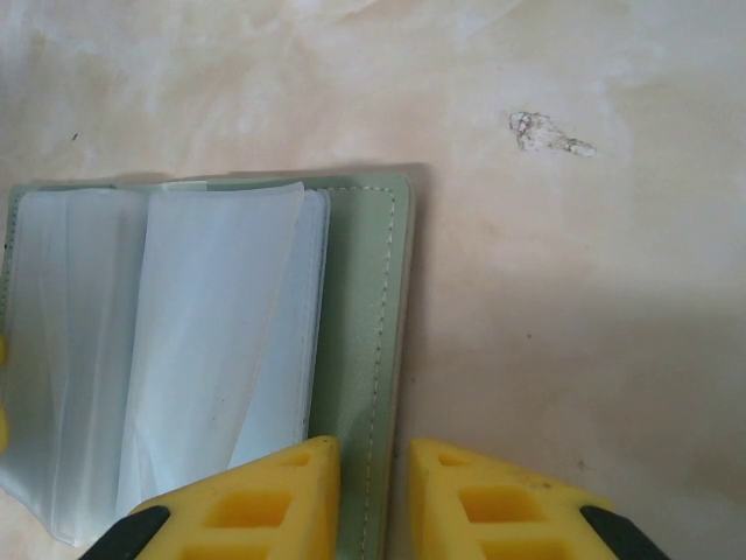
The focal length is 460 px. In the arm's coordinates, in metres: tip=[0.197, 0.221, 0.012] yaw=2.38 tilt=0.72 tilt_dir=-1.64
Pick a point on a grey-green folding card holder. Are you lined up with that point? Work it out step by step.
Grey-green folding card holder: pixel (371, 224)
Spot straight below the gripper: (376, 458)
Offset right in the picture ≈ 0.000 m
Offset up in the picture ≈ 0.047 m
Picture right, in the arm's axes = (cos(yaw), sin(yaw)) = (cos(2.38), sin(2.38)) = (-0.724, 0.690)
Picture up, in the arm's axes = (-sin(yaw), cos(yaw)) = (-0.690, -0.724)
Move = offset right × picture right + offset up × picture up = 0.000 × (-0.724, 0.690) + 0.047 × (-0.690, -0.724) = (-0.032, -0.034) m
Goal = tip + move = (0.197, 0.221) + (-0.032, -0.034) = (0.165, 0.187) m
Length of the move = √((-0.032)² + (-0.034)²) = 0.047 m
Lined up (within 0.02 m)? 0.047 ≥ 0.02, so no
